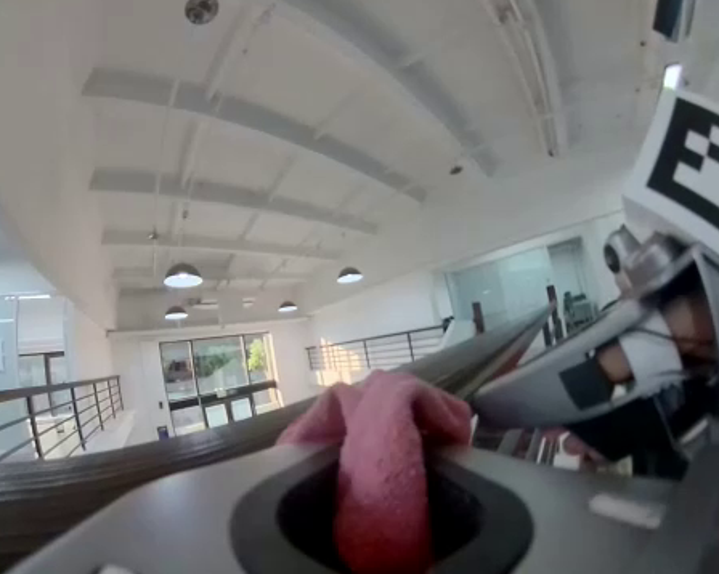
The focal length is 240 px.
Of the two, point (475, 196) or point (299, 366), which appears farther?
point (299, 366)

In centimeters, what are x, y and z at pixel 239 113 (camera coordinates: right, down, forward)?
(-140.5, -208.6, 240.9)

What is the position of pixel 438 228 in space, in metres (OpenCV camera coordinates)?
(1.683, -1.273, 4.983)

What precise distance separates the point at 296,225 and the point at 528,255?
5.55 meters

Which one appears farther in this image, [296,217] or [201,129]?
[296,217]

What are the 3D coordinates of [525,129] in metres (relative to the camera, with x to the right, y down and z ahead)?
(2.641, -2.641, 3.114)

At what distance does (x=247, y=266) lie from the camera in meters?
6.16

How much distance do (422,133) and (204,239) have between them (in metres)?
4.51

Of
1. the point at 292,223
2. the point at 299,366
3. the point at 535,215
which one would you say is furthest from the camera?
the point at 299,366

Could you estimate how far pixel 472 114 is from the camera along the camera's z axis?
2892 millimetres

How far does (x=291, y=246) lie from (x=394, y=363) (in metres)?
3.90

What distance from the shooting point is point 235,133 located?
2.71 meters

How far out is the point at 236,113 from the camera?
238.4 cm

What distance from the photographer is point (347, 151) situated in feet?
11.55

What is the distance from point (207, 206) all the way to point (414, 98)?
3.60 m

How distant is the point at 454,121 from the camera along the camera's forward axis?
3000 millimetres

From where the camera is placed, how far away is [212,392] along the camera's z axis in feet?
19.70

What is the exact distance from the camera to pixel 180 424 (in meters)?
5.21

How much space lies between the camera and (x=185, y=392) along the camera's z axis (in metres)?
5.61

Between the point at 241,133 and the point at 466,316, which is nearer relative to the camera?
the point at 241,133

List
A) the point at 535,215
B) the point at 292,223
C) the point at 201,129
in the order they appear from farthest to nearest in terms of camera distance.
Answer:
1. the point at 292,223
2. the point at 535,215
3. the point at 201,129

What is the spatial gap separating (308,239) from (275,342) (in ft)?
9.99

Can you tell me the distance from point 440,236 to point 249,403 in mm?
6931
